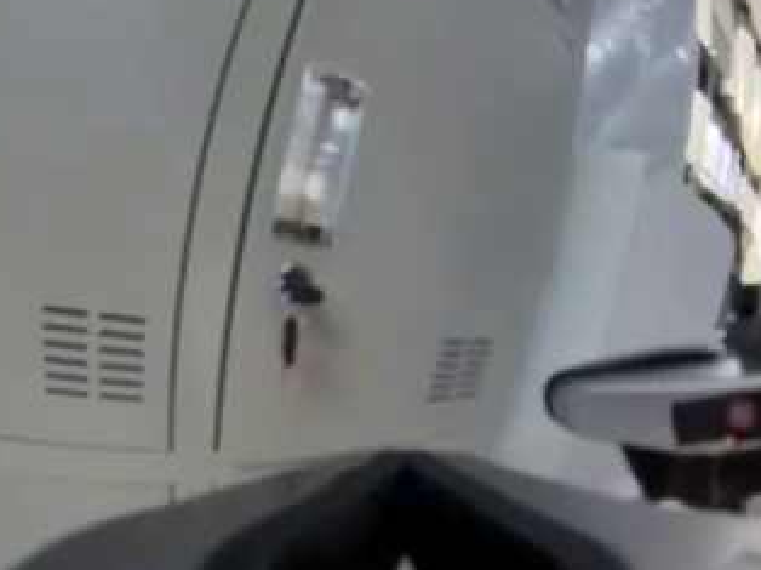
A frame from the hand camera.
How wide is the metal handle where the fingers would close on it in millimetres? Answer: 44
